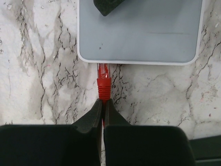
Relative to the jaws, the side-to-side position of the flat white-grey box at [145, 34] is 3 cm right.
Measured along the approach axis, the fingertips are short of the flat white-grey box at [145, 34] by 2 cm.
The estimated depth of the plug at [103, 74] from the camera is 13 cm.
